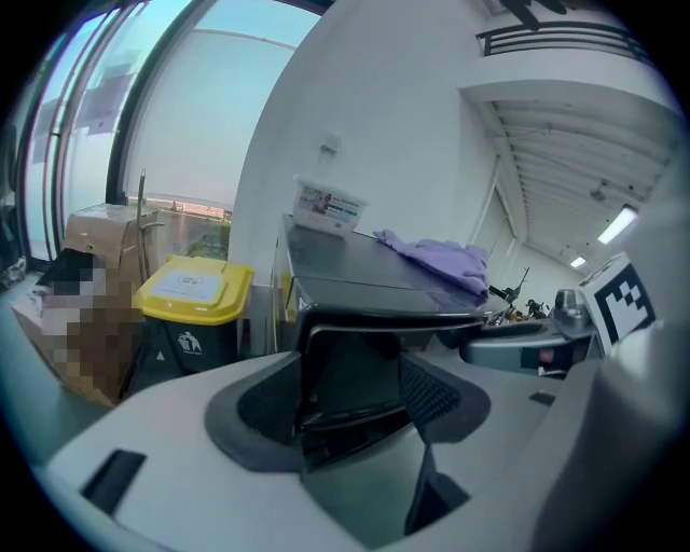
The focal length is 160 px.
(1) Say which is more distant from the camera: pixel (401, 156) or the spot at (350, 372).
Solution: Pixel (401, 156).
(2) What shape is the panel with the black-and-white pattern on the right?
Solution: Roughly square
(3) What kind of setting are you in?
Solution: I'm indoors, in a white-walled room with large windows and a high ceiling.
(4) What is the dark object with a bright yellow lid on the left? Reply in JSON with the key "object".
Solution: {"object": "trash bin"}
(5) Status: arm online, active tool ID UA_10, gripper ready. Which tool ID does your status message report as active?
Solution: The active tool ID is UA_10.
